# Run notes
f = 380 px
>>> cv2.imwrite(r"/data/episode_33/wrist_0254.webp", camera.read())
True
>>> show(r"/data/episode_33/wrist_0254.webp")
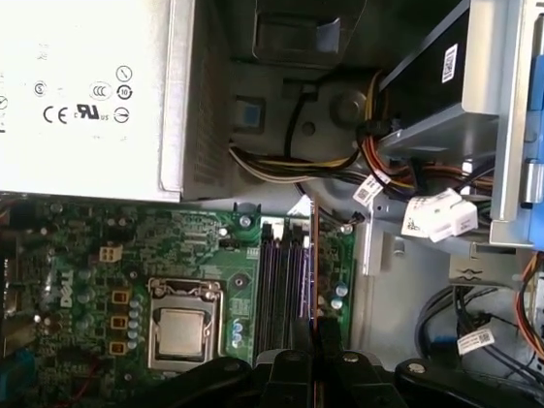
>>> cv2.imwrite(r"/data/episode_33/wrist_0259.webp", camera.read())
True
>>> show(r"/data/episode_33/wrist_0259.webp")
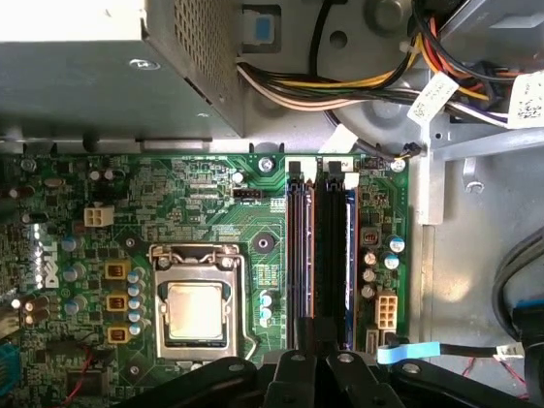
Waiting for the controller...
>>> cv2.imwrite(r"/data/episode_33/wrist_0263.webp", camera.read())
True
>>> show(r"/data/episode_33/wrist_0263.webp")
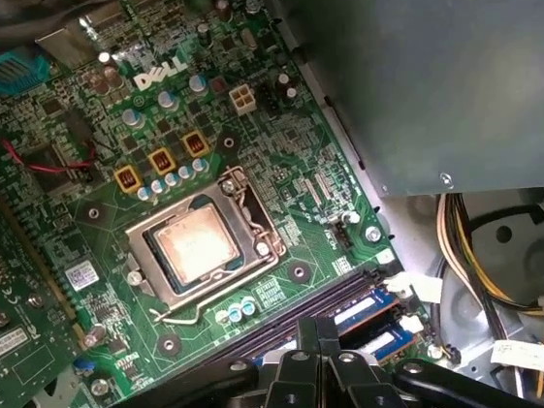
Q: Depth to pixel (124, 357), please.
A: About 191 mm.
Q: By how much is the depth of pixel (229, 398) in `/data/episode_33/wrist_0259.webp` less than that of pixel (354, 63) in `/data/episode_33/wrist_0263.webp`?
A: 58 mm.
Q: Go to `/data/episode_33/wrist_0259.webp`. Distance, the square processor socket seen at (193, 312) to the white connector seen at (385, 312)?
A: About 105 mm.
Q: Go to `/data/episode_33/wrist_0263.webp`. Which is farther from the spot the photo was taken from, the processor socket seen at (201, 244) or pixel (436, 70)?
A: The processor socket seen at (201, 244).
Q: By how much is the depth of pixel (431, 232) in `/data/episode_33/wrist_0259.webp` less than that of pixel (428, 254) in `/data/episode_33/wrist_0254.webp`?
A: 65 mm.
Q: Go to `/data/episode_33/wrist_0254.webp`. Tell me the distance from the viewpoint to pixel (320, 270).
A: About 274 mm.
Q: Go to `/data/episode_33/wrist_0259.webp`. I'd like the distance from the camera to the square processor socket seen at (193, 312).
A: About 213 mm.
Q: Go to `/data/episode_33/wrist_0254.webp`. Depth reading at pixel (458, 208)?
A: About 154 mm.
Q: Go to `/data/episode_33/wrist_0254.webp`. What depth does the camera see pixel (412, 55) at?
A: About 182 mm.
